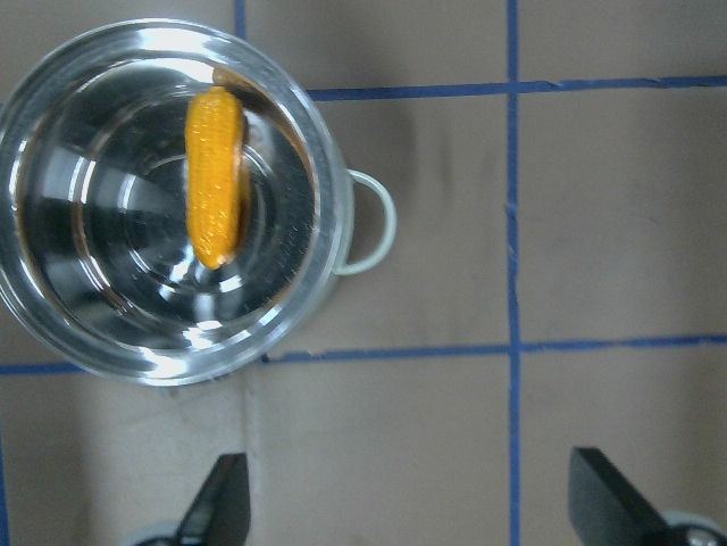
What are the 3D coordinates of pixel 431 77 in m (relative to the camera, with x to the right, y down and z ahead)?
(0.054, -0.170, 0.465)

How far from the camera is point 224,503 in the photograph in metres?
0.122

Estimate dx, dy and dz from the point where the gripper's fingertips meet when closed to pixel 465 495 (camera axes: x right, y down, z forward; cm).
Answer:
(7.7, 15.0, 32.8)

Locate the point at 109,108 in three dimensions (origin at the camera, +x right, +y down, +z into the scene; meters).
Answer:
(-0.187, -0.115, 0.375)

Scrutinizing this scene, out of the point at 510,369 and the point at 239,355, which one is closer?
the point at 239,355

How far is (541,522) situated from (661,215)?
303 mm

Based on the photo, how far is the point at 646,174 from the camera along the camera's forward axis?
469 mm

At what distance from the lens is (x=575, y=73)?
46.4 cm

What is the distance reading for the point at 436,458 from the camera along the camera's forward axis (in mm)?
486

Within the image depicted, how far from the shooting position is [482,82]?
46.6 centimetres

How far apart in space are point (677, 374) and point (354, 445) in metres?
0.304

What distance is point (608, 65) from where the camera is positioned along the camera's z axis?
464 millimetres

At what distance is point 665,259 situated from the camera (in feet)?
1.554

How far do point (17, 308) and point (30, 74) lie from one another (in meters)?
0.151

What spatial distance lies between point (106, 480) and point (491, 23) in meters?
0.543

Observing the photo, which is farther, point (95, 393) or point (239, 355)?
point (95, 393)

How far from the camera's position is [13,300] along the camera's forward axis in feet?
1.133

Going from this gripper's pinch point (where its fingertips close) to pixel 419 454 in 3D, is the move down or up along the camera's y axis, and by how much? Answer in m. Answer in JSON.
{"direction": "down", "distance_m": 0.111}

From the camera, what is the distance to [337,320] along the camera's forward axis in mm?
478

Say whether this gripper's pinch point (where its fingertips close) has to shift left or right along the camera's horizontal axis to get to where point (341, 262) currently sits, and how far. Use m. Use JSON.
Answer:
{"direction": "left", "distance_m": 0.031}

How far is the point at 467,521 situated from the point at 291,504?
0.541ft

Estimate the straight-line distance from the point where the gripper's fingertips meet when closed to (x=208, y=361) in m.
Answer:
0.233

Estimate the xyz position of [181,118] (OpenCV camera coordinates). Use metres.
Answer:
(-0.148, -0.118, 0.410)

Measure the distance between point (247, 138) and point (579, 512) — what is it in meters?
0.355
